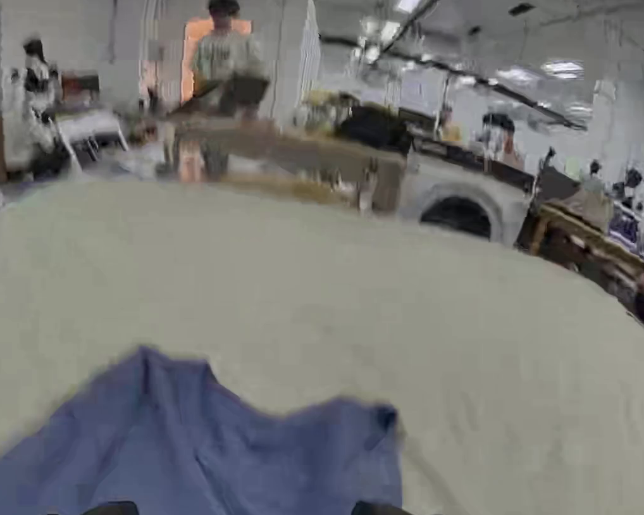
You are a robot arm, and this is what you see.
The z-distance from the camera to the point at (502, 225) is 148.6 centimeters.
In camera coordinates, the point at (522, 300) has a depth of 65.9 centimeters.
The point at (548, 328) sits 59.3 centimeters from the camera.
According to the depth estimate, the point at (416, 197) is 145.6 centimeters from the camera.
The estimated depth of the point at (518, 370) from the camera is 41.0 centimeters.
